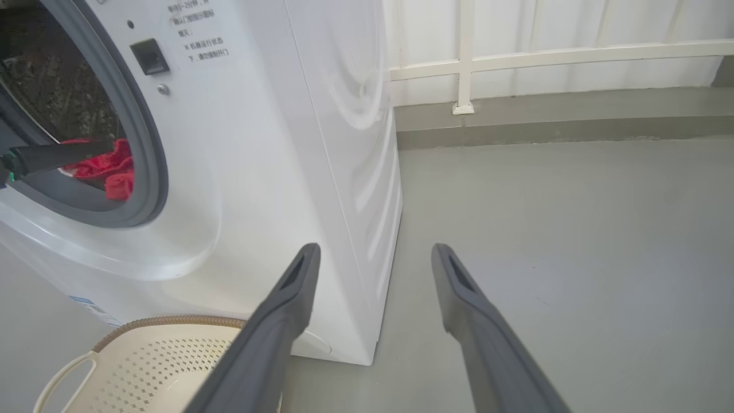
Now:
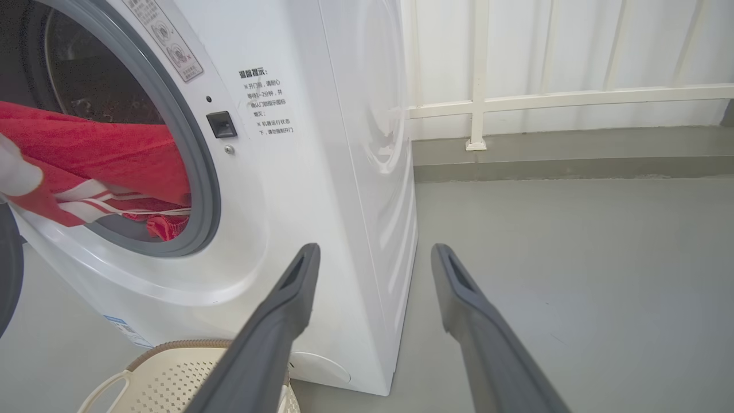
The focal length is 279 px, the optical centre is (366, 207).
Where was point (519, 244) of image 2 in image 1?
[507, 209]
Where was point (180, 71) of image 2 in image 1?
out of view
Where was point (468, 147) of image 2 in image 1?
[455, 110]
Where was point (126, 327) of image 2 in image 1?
[94, 307]
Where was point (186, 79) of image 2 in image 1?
[101, 1]
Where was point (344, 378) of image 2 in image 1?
[325, 350]
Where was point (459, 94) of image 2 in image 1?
[445, 53]
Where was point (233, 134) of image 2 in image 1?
[164, 69]
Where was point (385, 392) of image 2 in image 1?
[368, 362]
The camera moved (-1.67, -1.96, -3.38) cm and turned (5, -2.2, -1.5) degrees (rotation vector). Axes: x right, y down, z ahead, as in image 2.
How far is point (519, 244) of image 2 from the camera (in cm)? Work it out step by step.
Same point in image 1: (507, 209)
Lens distortion: small
Without the rotation = (507, 209) rotated by (-5, 2.2, 1.5) degrees = (521, 238)
Disparity in y = 238 − 244 = -6 px, too small to triangulate
Depth ≈ 64.7 cm
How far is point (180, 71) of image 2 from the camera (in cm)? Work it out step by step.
Same point in image 1: out of view, so can't triangulate
Depth ≈ 21.0 cm
